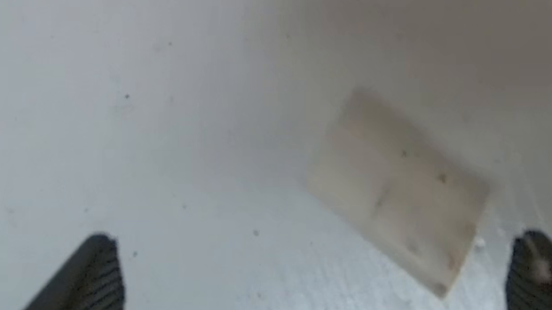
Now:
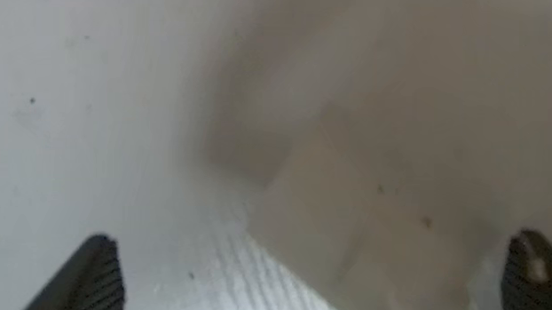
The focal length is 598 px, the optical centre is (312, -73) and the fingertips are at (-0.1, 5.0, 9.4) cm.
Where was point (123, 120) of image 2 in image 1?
[199, 108]
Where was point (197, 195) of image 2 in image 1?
[258, 167]
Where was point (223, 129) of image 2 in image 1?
[278, 111]
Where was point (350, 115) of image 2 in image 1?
[378, 93]
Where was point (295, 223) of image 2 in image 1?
[336, 180]
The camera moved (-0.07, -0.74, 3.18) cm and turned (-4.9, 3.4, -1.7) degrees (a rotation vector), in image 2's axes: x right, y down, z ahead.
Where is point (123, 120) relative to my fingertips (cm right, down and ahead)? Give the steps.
Same point in image 1: (199, 108)
Lens distortion: small
Without the rotation = (199, 108) rotated by (4.9, -3.4, 1.7) degrees = (160, 52)
Parallax in y = 52 - 120 = -68 px
Pixels from centre = 52 - (-73) = 125 px
Depth = (focal length * move down - pixels from centre * move ahead) / parallax = (598 * (-0.74) - 125 * 3.18) / (-68) = (-442.52 - 397.5) / (-68) = -840.02 / (-68) = 12.4 cm
Right of the camera: about -3.9 cm
Down from the camera: about 3.8 cm
From the fingertips = (right, down, depth) - fingertips = (-3.9, 3.8, 12.4) - (-0.1, 5.0, 9.4) = (-3.8, -1.2, 3.0) cm
Between the fingers? no
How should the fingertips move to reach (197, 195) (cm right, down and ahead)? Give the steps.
Same point in image 1: (258, 167)
Lens distortion: small
Without the rotation = (258, 167) rotated by (4.9, -3.4, 1.7) degrees = (218, 109)
Parallax in y = 109 - 195 = -86 px
Pixels from centre = 109 - (-73) = 182 px
Depth = (focal length * move down - pixels from centre * move ahead) / parallax = (598 * (-0.74) - 182 * 3.18) / (-86) = (-442.52 - 578.76) / (-86) = -1021.28 / (-86) = 11.9 cm
Right of the camera: about -2.3 cm
Down from the camera: about 5.0 cm
From the fingertips = (right, down, depth) - fingertips = (-2.3, 5.0, 11.9) - (-0.1, 5.0, 9.4) = (-2.2, 0.0, 2.5) cm
Between the fingers? no
